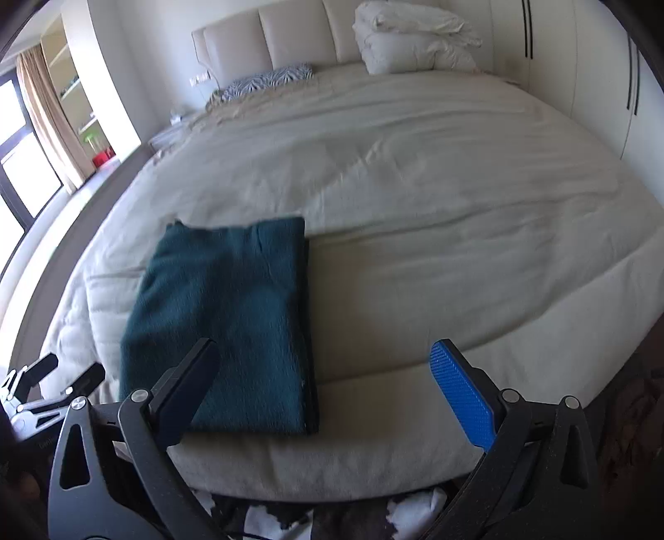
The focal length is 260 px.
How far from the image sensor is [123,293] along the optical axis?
1.109 feet

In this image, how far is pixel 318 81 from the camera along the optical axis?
109.4cm

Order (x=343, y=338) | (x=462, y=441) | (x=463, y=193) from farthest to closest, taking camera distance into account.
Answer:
(x=463, y=193), (x=343, y=338), (x=462, y=441)

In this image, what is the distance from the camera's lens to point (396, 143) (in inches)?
18.72

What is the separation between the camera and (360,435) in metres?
0.181

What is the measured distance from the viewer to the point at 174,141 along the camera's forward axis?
0.925m

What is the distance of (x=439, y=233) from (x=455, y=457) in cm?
25.7

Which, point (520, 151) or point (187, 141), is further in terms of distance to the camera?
point (187, 141)

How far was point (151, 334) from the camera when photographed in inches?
8.72

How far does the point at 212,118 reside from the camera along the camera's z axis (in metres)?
1.026

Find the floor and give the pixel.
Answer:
[333,514]

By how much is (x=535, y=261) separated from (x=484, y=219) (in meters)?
0.095

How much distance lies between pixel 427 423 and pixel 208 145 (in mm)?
888

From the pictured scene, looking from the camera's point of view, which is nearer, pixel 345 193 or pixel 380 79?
pixel 345 193

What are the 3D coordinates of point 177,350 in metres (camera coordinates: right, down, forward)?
(-0.147, 0.079, 0.214)

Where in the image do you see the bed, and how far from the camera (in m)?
[415, 174], 0.396 m

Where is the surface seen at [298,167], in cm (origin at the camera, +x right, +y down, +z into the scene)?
(-5.5, -19.8, 47.1)

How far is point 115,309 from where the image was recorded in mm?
318

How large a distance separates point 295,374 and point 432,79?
1.235m
